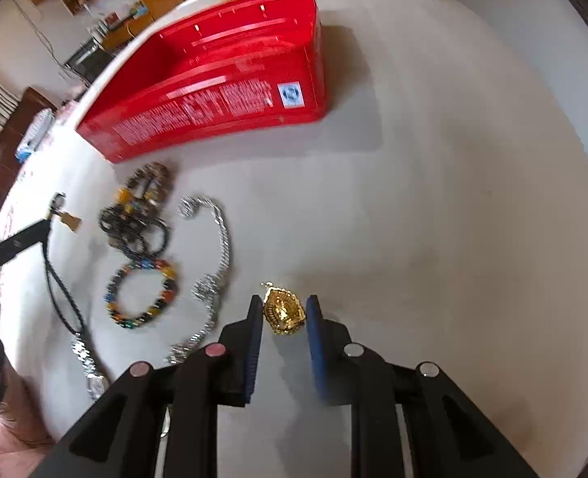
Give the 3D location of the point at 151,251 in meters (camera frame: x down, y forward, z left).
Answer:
(0.009, 0.167, 0.108)

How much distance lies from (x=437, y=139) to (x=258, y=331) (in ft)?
0.584

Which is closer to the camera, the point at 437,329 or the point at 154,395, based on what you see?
the point at 154,395

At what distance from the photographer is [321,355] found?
7.9cm

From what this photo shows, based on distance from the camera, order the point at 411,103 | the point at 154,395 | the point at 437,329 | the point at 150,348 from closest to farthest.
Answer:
the point at 154,395 < the point at 437,329 < the point at 150,348 < the point at 411,103

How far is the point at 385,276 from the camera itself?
0.132 metres

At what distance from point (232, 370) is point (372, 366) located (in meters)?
0.045

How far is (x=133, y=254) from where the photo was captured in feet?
0.544

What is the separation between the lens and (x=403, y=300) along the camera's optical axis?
125 mm

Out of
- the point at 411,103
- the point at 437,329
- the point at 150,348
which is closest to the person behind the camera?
the point at 437,329

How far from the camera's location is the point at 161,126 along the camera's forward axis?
0.587 feet

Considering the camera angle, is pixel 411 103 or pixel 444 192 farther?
pixel 411 103

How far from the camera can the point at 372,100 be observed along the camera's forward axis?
0.180m

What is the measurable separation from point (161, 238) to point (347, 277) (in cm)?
13.6

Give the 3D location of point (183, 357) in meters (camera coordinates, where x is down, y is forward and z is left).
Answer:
(0.075, 0.133, 0.069)

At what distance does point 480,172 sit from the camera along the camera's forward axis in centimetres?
14.2

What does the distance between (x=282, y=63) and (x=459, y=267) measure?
164 mm

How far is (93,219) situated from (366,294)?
0.858ft

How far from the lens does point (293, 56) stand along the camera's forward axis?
0.124 meters

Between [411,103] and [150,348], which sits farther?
[411,103]

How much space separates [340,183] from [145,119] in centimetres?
17.0

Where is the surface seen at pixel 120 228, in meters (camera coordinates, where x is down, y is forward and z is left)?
(-0.009, 0.171, 0.144)

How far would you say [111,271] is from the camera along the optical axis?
0.170 metres
